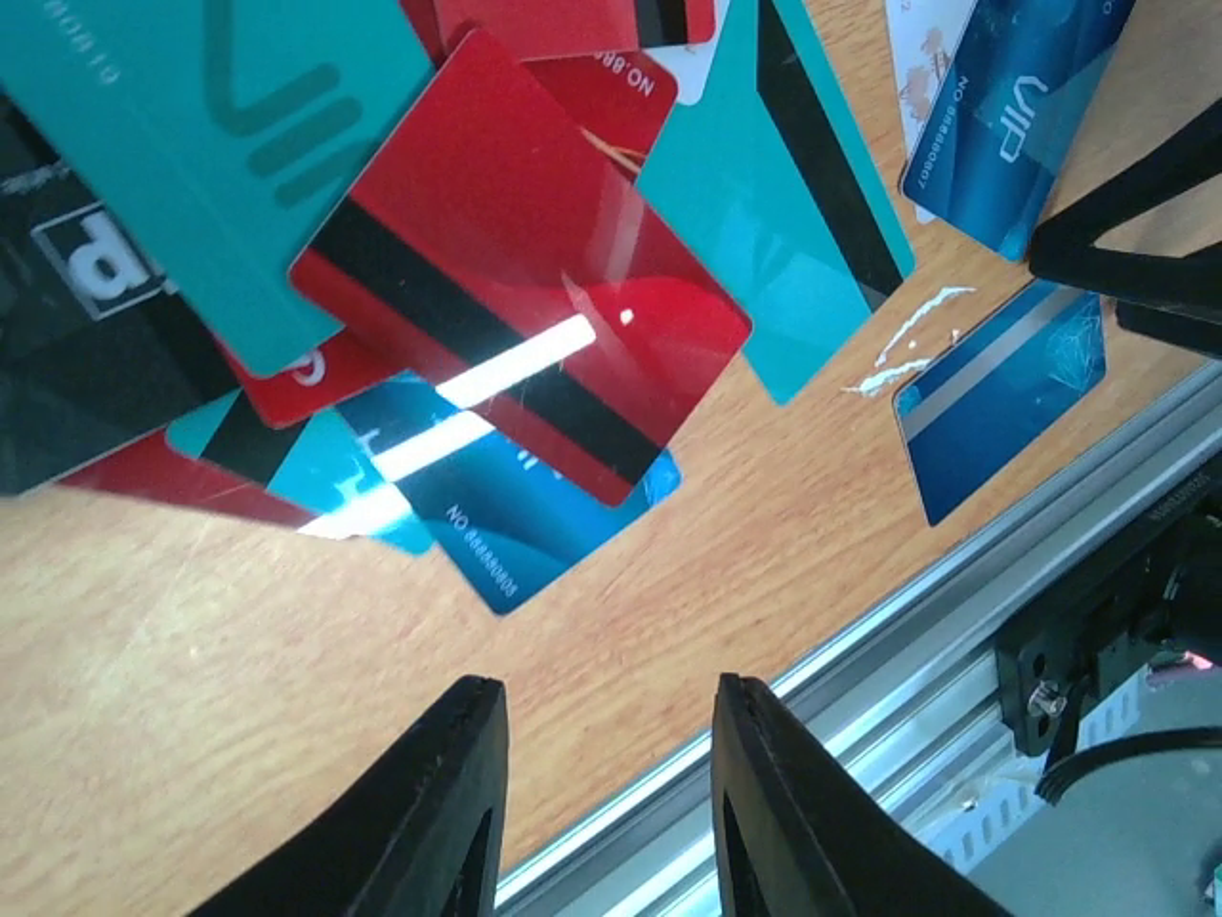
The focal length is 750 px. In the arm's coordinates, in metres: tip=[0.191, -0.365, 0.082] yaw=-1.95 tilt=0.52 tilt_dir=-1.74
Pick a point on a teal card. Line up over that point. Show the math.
Teal card: at (218, 119)
Where the gripper would land: (444, 512)
Offset right in the image ≈ -0.031 m
Offset up in the image ≈ 0.073 m
Image right, in the arm's axes = (cos(yaw), sin(yaw)) = (cos(-1.95), sin(-1.95)) = (-0.370, -0.929)
Image up, in the arm's axes = (-sin(yaw), cos(yaw)) = (0.929, -0.370)
Move = offset right × image right + offset up × image up = -0.031 × (-0.370, -0.929) + 0.073 × (0.929, -0.370) = (0.079, 0.002) m
Target = tip + move = (0.191, -0.365) + (0.079, 0.002) = (0.270, -0.363) m
Length of the move = √(0.079² + 0.002²) = 0.079 m
Lined up before moving (within 0.02 m)? 0.079 ≥ 0.02, so no
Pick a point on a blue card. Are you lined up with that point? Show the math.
Blue card: at (1033, 362)
Where the gripper would land: (444, 512)
Offset right in the image ≈ 0.186 m
Offset up in the image ≈ 0.013 m
Image right, in the arm's axes = (cos(yaw), sin(yaw)) = (cos(-1.95), sin(-1.95)) = (-0.370, -0.929)
Image up, in the arm's axes = (-sin(yaw), cos(yaw)) = (0.929, -0.370)
Move = offset right × image right + offset up × image up = 0.186 × (-0.370, -0.929) + 0.013 × (0.929, -0.370) = (-0.057, -0.178) m
Target = tip + move = (0.191, -0.365) + (-0.057, -0.178) = (0.134, -0.543) m
Length of the move = √((-0.057)² + (-0.178)²) = 0.187 m
Lined up (within 0.02 m)? 0.187 ≥ 0.02, so no
